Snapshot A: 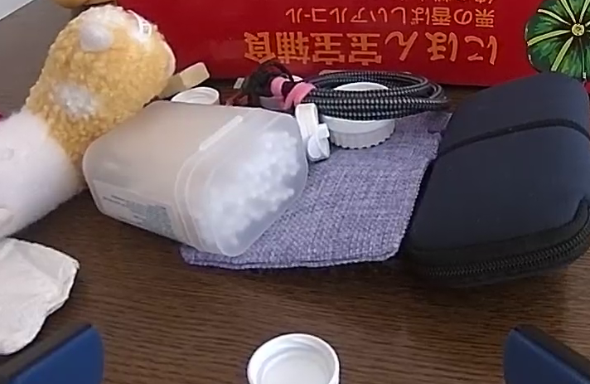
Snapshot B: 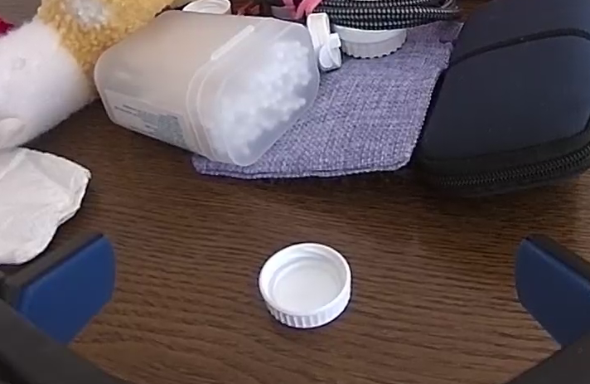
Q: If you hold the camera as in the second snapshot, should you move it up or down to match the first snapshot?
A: Up
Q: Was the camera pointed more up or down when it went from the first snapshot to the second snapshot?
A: Down
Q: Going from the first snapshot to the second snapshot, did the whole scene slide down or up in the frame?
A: Up
